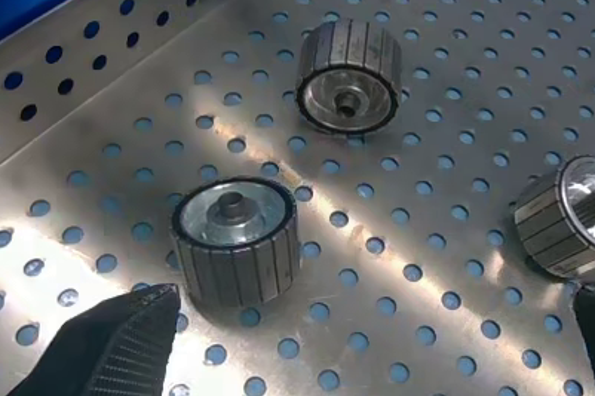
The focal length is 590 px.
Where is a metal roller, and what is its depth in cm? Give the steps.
Location: (236, 224)
Edge pixels: (230, 180), (241, 306)
Apparent size = √((241 - 230)² + (306 - 180)²) = 126 px
True size ≈ 4.1 cm
Depth = focal length × true size / apparent size = 590 × 4.1 / 126 = 19.2 cm
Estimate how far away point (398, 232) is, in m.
0.220
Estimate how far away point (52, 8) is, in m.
0.199
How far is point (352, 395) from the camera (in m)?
0.188
